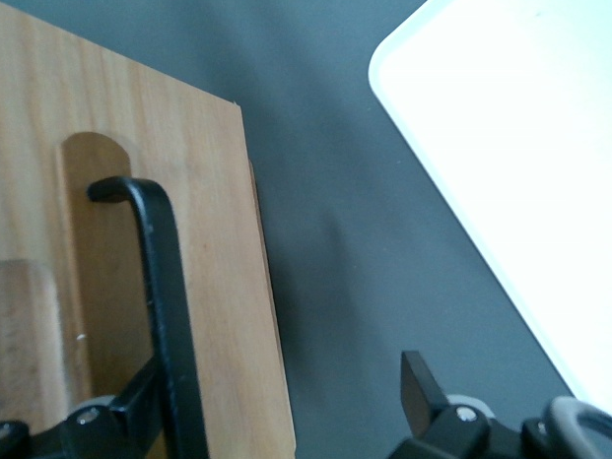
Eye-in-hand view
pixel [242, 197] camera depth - 23.9 cm
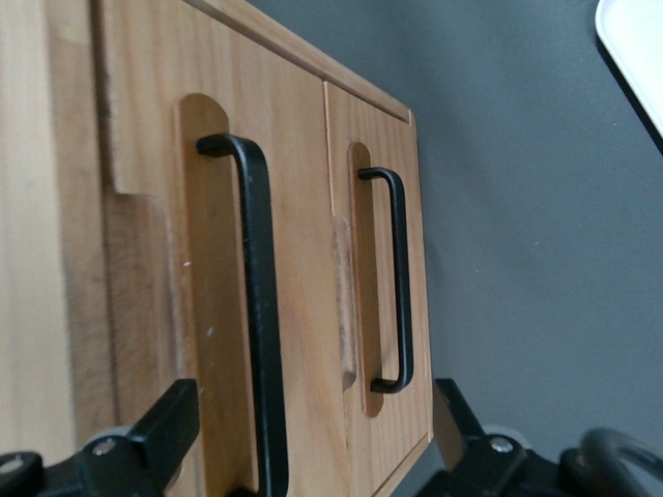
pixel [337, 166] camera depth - 27.1 cm
